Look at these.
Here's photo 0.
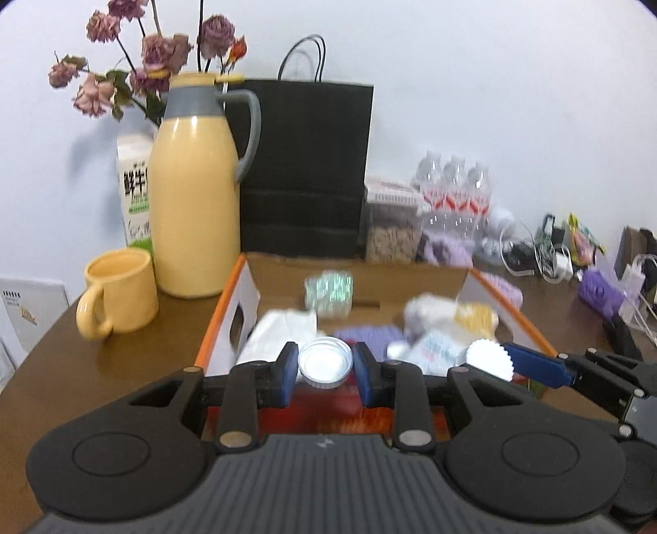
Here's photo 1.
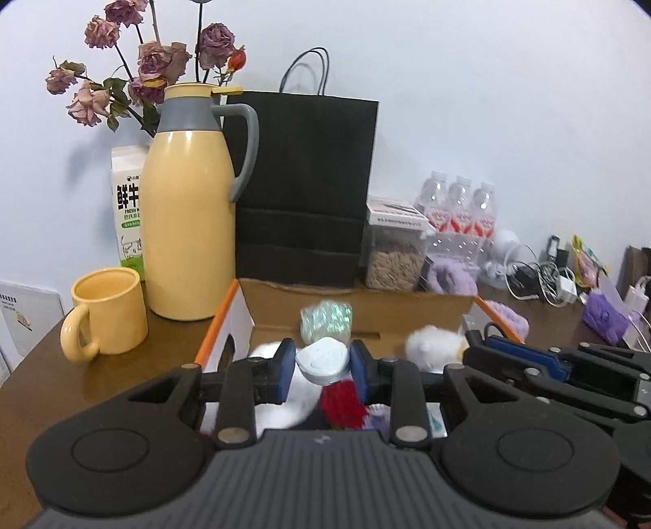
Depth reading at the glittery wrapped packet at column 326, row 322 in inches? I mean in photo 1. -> about 13.5 inches
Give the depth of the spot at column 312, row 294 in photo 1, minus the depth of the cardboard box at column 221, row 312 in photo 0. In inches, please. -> 4.2 inches
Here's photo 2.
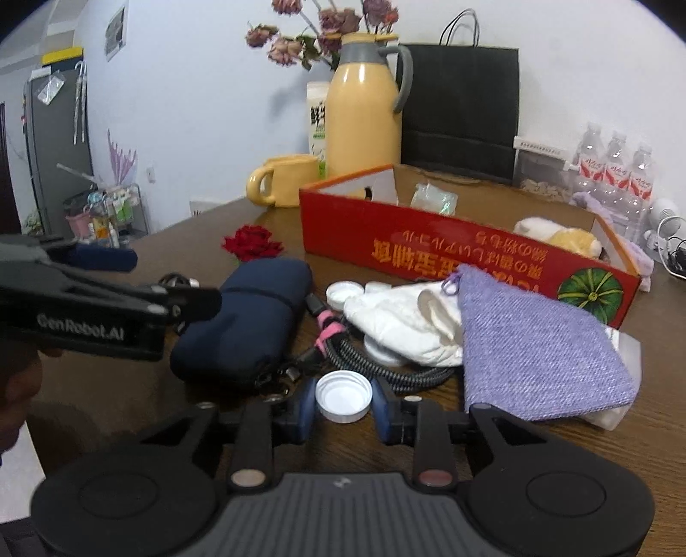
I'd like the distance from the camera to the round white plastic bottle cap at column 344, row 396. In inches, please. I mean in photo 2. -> about 5.5 inches
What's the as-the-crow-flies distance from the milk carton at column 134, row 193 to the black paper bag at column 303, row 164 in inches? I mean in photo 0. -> about 11.9 inches
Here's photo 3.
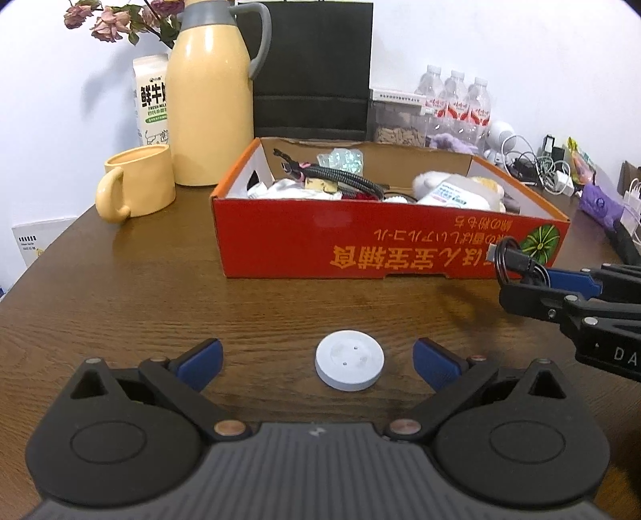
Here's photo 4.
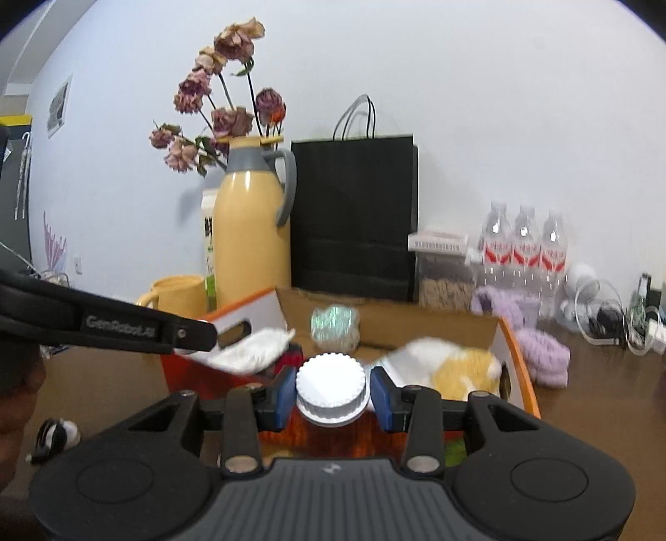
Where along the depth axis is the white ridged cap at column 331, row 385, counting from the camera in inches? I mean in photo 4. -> about 5.5 inches
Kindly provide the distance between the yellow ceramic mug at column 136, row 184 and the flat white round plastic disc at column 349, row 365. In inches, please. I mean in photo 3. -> about 13.1 inches
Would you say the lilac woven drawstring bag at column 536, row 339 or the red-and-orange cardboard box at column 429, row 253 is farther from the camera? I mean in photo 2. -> the red-and-orange cardboard box
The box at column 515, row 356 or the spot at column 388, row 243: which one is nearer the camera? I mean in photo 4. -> the box at column 515, row 356
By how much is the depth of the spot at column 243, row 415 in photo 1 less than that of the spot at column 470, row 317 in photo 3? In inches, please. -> 5.8 inches
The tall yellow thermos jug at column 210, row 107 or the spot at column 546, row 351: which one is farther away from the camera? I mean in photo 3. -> the tall yellow thermos jug at column 210, row 107
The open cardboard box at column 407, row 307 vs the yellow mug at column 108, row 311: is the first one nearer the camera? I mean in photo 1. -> no
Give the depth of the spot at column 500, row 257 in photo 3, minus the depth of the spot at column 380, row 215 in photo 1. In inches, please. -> -11.9 inches
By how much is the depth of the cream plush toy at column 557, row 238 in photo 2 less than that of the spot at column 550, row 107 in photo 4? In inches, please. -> 6.6 inches
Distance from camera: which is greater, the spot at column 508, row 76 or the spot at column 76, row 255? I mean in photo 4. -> the spot at column 76, row 255
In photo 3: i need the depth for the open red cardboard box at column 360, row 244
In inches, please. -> about 8.9 inches
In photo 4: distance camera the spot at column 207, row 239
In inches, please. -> about 24.1 inches
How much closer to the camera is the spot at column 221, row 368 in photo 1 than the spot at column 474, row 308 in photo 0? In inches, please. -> 3.2 inches
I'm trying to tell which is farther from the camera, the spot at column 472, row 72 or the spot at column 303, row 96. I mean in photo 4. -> the spot at column 303, row 96
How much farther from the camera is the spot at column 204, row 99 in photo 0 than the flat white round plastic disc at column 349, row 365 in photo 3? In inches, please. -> 6.7 inches
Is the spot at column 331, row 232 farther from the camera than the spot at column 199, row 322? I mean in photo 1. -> yes
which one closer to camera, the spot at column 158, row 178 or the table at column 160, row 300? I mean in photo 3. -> the table at column 160, row 300
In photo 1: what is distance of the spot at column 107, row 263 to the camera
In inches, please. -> about 24.8 inches
